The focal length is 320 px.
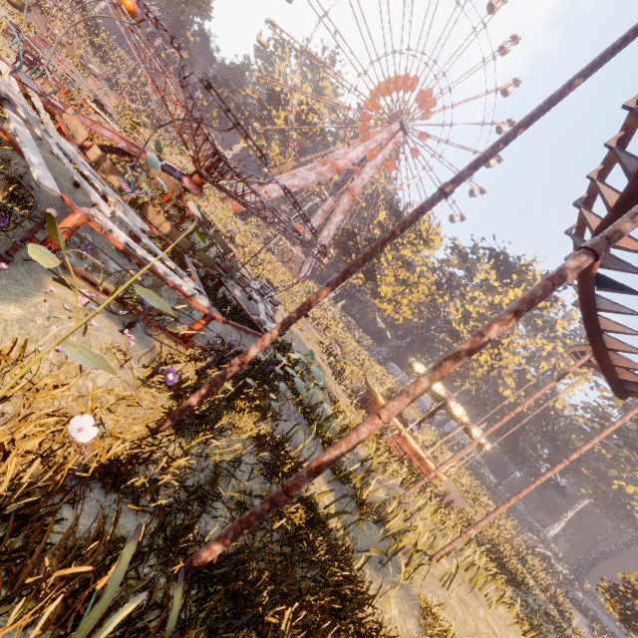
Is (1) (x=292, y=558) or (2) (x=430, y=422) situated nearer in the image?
(1) (x=292, y=558)

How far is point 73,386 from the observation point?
13.8ft

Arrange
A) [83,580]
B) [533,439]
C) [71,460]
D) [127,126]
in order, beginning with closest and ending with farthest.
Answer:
[83,580]
[71,460]
[127,126]
[533,439]

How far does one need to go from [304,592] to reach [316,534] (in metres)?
1.42

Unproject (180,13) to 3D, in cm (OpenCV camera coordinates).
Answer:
(-1642, -3634, 3794)

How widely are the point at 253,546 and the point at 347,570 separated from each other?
271cm

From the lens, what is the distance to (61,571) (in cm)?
211

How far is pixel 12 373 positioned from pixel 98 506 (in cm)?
182

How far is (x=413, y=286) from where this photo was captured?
40.4 meters

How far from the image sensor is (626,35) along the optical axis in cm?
432

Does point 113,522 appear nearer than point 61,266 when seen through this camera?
Yes

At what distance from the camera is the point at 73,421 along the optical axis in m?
3.51

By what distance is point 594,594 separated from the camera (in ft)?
150

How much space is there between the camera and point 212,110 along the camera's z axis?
57875mm

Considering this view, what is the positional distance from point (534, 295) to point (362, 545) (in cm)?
816

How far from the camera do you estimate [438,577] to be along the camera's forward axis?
397 inches

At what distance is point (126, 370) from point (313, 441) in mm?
6680

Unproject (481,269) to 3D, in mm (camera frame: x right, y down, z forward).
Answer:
(26026, -7879, 50938)

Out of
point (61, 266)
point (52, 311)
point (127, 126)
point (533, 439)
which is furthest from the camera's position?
point (533, 439)

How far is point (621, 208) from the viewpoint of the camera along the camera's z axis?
5906 mm

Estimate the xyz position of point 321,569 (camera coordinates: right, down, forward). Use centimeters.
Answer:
(5, 465, 591)

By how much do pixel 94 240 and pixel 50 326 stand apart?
4.18 m

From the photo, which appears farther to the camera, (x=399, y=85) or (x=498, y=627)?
(x=399, y=85)
